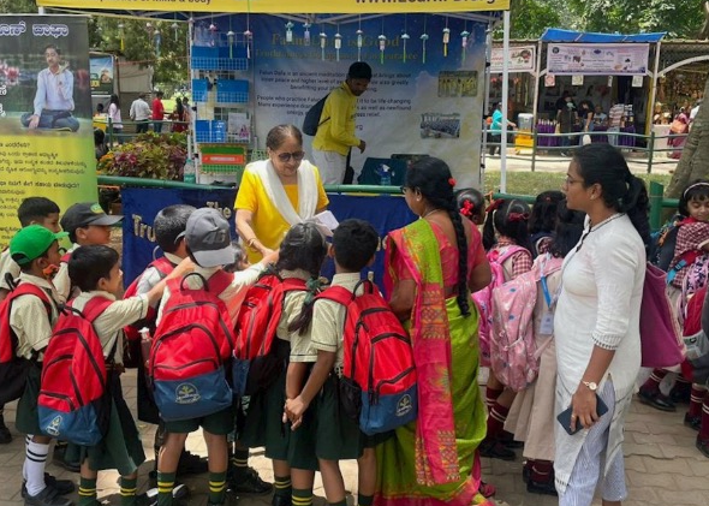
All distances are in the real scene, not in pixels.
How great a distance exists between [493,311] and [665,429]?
5.17 ft

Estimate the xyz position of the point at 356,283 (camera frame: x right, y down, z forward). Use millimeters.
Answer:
(7, 119, 3066)

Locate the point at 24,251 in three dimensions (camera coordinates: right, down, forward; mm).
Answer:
(-1430, -5, 3316)

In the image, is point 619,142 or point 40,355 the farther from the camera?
point 619,142

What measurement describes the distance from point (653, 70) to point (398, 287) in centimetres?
1900

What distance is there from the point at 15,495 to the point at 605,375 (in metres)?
2.75

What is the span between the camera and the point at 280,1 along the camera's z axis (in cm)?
627

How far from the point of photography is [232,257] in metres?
3.21

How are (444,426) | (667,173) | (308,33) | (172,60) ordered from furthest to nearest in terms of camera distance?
(172,60), (667,173), (308,33), (444,426)

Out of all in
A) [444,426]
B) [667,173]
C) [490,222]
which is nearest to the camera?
[444,426]

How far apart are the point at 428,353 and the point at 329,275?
2.49 meters

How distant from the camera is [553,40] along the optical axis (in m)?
19.2

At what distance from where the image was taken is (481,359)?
151 inches

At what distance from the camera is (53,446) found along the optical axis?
4.08 m

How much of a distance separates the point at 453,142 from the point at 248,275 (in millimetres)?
5393

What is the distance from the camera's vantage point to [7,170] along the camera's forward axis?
5457mm

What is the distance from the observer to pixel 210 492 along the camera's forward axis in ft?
11.1

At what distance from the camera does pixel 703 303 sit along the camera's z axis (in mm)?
4058

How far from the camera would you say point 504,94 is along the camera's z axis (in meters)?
6.45

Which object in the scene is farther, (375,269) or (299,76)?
(299,76)

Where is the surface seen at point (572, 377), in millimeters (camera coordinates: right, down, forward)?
(817, 469, 2909)

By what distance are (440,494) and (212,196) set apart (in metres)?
2.95

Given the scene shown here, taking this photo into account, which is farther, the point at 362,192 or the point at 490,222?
the point at 362,192
